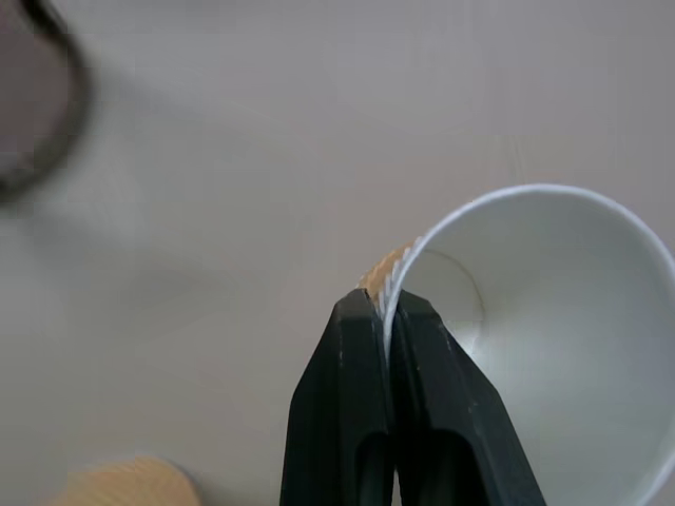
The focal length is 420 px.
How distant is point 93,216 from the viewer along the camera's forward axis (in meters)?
0.169

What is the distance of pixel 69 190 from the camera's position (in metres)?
0.167

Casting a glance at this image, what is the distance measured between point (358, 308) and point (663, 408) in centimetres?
6.8

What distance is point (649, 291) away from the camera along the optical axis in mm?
82

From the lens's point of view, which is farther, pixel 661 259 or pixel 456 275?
pixel 456 275

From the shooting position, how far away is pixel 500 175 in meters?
0.243

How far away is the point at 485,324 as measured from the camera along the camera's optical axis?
0.147 metres

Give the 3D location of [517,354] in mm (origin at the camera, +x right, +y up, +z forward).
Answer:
(60, -33, 133)

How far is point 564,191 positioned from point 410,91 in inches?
6.83

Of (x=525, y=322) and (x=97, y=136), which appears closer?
(x=525, y=322)

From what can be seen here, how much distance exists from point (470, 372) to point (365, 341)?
17 millimetres

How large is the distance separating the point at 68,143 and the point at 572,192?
0.592 ft

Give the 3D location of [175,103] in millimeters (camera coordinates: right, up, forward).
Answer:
(-69, 66, 183)

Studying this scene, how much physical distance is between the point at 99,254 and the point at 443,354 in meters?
0.153

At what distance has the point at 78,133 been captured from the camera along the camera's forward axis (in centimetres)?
16.9

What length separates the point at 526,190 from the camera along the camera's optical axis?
2.90 inches

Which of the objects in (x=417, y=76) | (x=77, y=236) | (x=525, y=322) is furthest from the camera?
(x=417, y=76)

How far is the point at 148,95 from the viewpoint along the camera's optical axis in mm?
180

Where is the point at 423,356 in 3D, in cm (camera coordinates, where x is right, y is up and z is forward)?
(1.4, -1.6, 6.6)

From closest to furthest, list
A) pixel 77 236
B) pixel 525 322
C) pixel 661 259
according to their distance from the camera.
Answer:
pixel 661 259, pixel 525 322, pixel 77 236

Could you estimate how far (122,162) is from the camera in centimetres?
17.4

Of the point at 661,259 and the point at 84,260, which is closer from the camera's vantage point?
the point at 661,259
